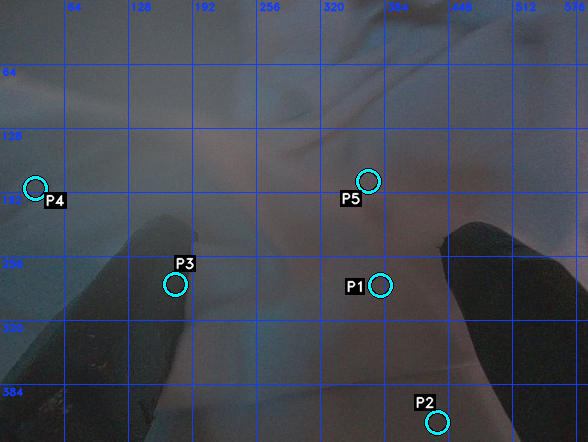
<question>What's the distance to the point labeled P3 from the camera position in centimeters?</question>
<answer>7.7</answer>
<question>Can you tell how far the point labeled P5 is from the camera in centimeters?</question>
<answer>10.2</answer>
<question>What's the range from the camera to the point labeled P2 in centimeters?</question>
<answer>8.6</answer>
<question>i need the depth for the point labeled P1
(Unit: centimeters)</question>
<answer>8.8</answer>
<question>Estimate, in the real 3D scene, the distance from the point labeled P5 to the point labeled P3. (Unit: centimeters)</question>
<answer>5.6</answer>
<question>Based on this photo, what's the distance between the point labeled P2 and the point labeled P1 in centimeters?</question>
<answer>3.3</answer>
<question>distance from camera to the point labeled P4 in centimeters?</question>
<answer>8.9</answer>
